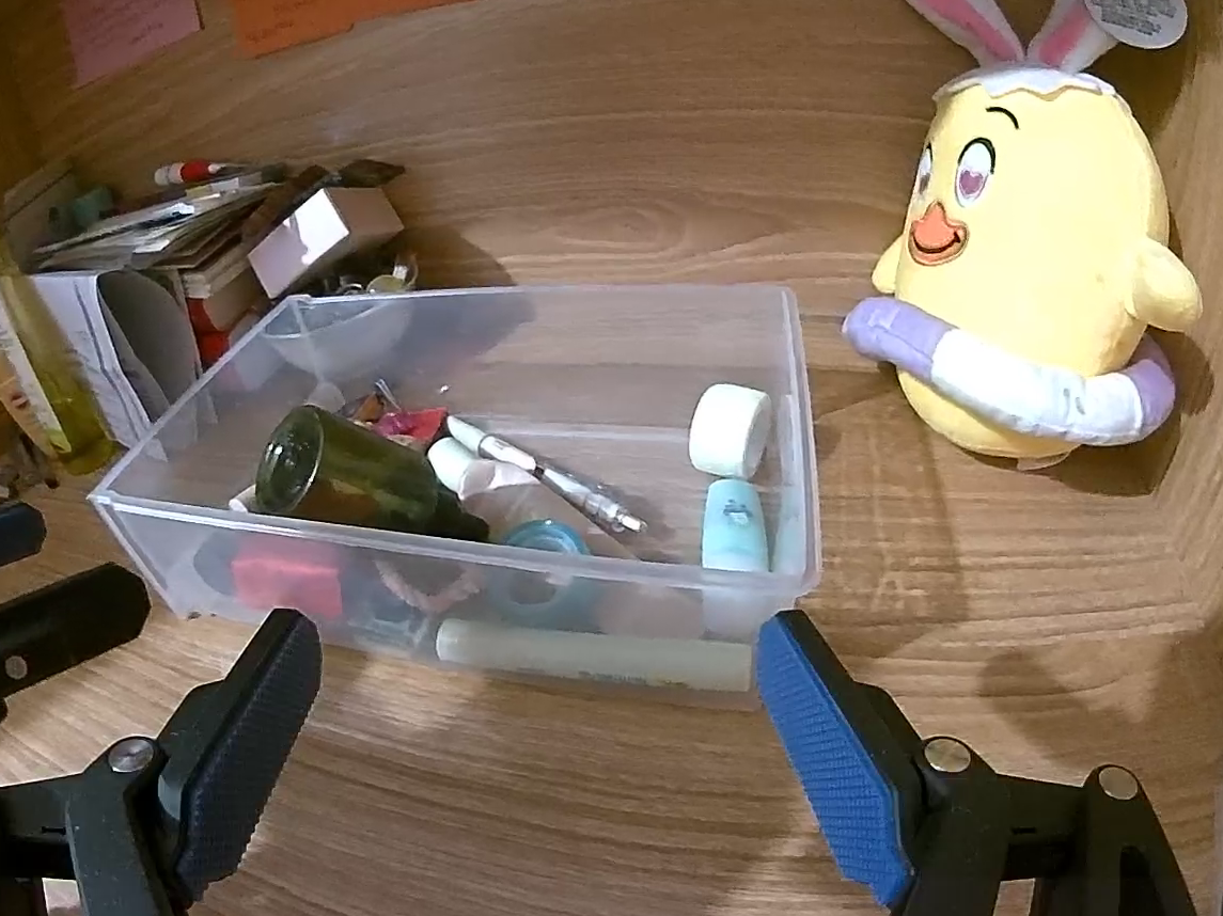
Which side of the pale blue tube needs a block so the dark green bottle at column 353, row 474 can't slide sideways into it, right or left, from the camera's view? left
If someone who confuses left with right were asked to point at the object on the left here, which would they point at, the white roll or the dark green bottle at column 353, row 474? the white roll
